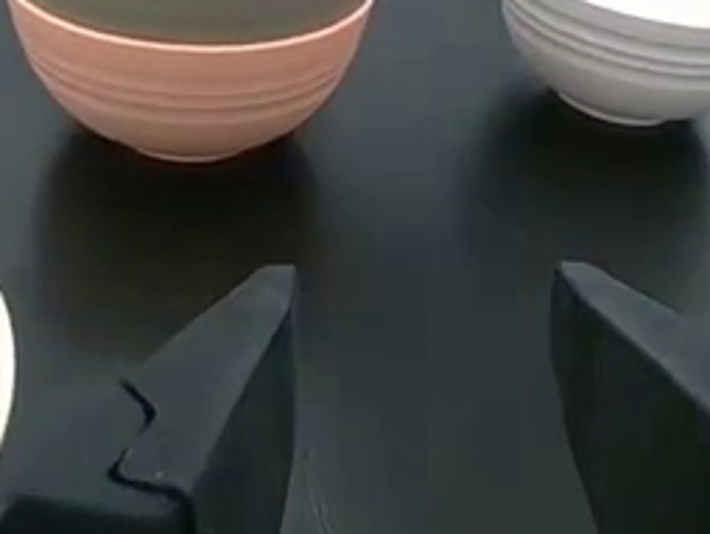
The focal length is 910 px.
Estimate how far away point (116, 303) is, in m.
0.319
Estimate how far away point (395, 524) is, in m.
0.257
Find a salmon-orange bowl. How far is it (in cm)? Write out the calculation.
Position in the image: (191, 102)
Opposite edges: (33, 61), (343, 75)
Size in pixels = sqrt((343 - 33)^2 + (75 - 61)^2) = 310 px
Real size: about 11.7 cm
Distance from the camera = focal length * real size / size in pixels = 910 * 11.7 / 310 = 34.3 cm
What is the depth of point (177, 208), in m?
0.367
